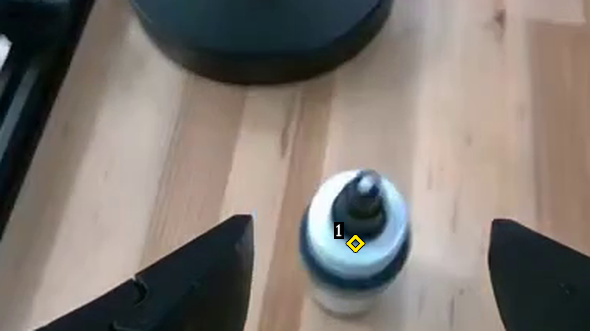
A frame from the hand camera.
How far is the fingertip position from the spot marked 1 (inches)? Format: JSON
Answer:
{"result_in": 1.7}
